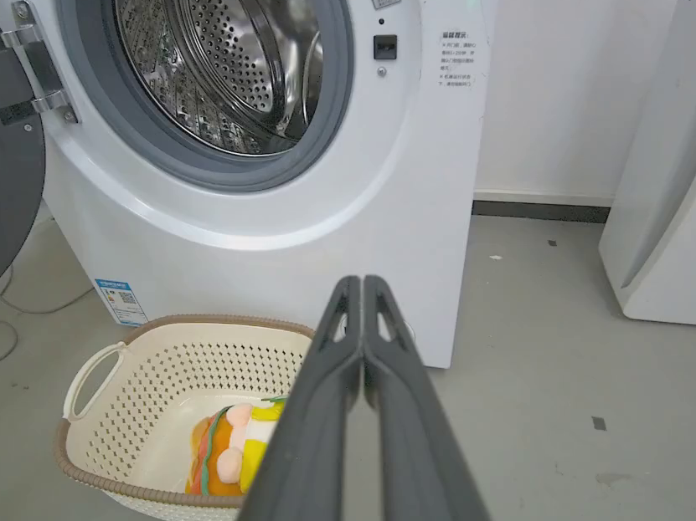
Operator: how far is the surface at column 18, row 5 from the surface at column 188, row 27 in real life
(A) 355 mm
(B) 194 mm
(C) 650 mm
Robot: A
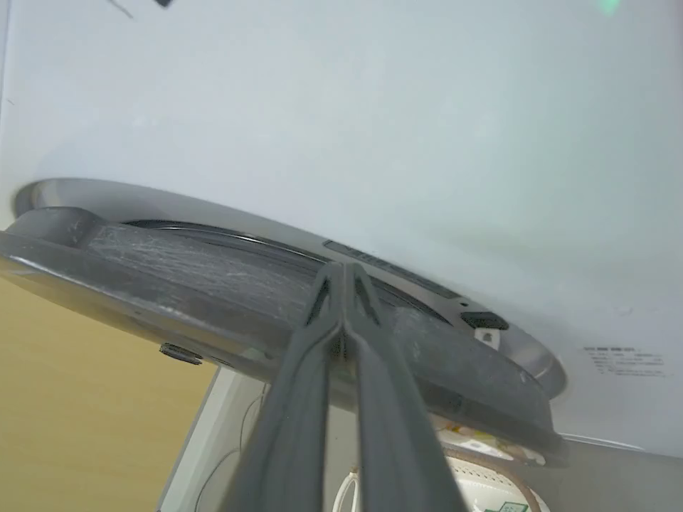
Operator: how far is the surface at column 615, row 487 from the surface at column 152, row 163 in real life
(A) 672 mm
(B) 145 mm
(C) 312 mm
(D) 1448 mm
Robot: A
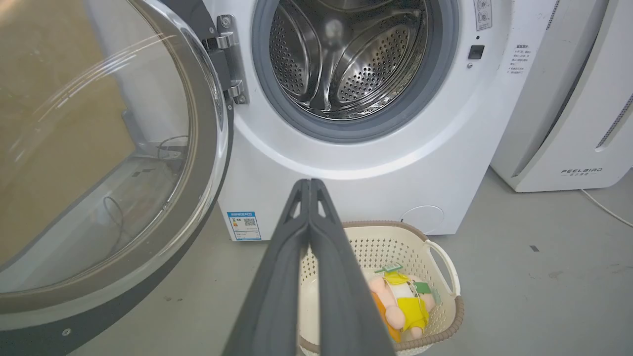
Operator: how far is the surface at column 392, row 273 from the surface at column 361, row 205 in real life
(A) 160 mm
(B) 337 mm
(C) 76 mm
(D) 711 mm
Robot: A
